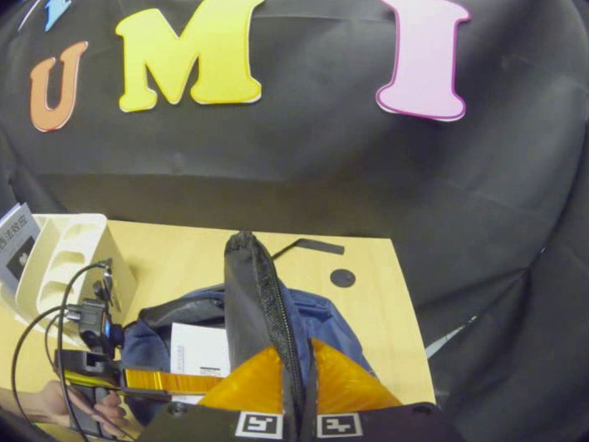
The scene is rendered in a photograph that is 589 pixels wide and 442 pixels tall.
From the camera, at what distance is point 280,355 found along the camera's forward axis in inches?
4.43

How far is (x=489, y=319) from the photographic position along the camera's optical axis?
0.693 metres

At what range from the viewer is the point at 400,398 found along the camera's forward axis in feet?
1.112

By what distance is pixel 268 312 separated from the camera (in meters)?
0.135

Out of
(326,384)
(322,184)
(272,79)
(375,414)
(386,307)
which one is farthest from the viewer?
(322,184)

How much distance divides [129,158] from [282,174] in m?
0.407

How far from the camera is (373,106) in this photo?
0.451m

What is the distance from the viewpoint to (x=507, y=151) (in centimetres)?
43.0

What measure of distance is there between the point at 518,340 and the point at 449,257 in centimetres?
41.1

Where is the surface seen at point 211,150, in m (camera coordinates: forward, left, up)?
(0.565, 0.179, 0.177)

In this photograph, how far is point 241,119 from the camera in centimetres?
51.6

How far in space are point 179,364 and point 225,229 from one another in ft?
1.445

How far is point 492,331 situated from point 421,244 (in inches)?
18.80

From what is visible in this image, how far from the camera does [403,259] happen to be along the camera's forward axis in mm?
680

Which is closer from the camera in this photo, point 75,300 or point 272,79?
point 75,300

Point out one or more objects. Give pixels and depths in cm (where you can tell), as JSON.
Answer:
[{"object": "grey book", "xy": [8, 241]}, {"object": "white book", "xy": [199, 349]}, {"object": "wooden table", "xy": [169, 253], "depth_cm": 63.4}, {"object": "schoolbag", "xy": [335, 320], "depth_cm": 43.7}, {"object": "white bookshelf", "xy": [61, 262], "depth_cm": 37.8}]

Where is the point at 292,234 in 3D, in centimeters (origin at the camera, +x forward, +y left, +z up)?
(71.0, 0.6, -3.9)

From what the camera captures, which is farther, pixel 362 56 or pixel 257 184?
pixel 257 184
